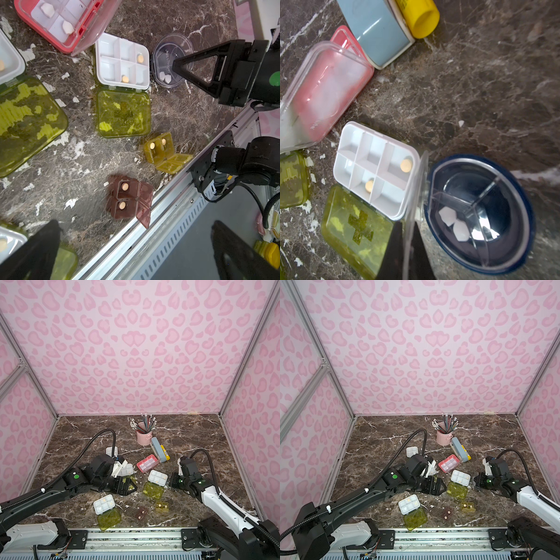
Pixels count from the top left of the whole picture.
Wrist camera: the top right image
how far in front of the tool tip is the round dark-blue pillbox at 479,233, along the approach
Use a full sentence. Looking down the gripper's axis, the fingertips are behind the round dark-blue pillbox at 479,233 by 1.1 centimeters.
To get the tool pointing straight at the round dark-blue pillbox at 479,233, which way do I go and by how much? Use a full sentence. To aim the arm at the round dark-blue pillbox at 479,233, jog it 5.4 centimeters to the right and 1.8 centimeters down.
